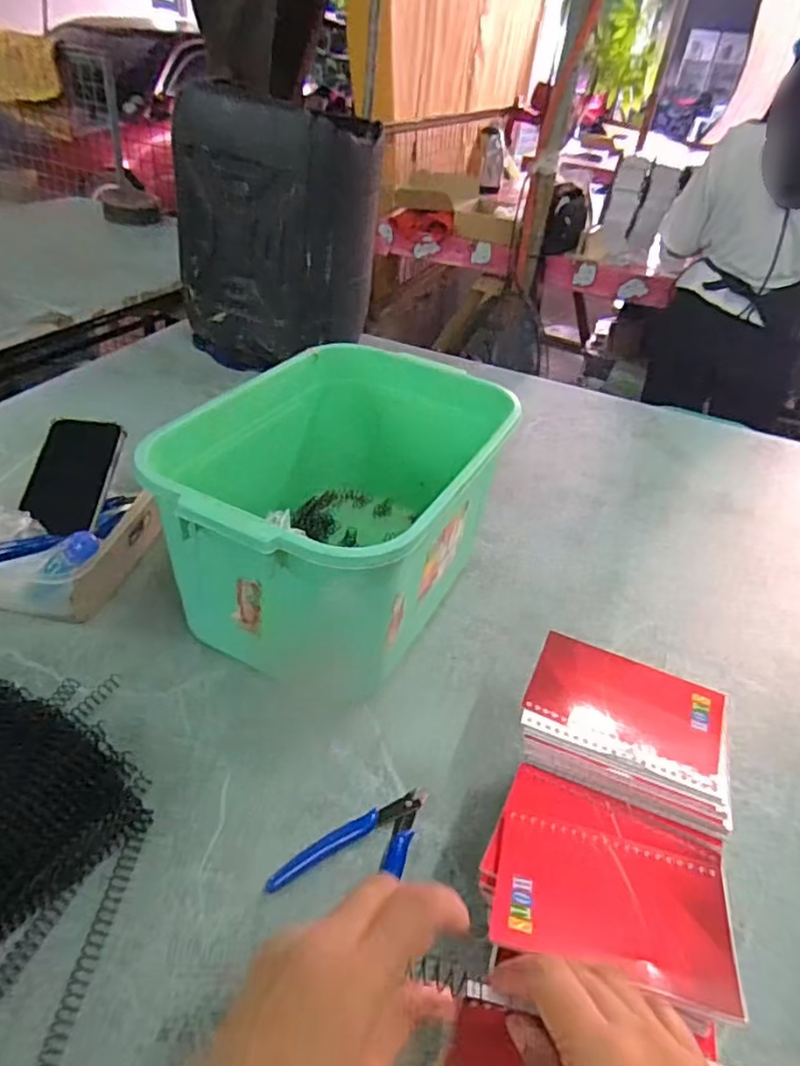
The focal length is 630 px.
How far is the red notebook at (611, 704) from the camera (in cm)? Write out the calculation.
Endpoints: (524, 692), (725, 770)
Real size ≈ 15.2 cm
Size in the image = √((725 - 524)² + (770 - 692)²) = 216 px
Depth = focal length · real size / size in the image = 630 · 15.2 / 216 = 44.3 cm
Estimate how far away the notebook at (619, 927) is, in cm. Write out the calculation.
Endpoints: (494, 883), (735, 952)
Real size ≈ 14.2 cm
Size in the image = √((735 - 494)² + (952 - 883)²) = 251 px
Depth = focal length · real size / size in the image = 630 · 14.2 / 251 = 35.6 cm
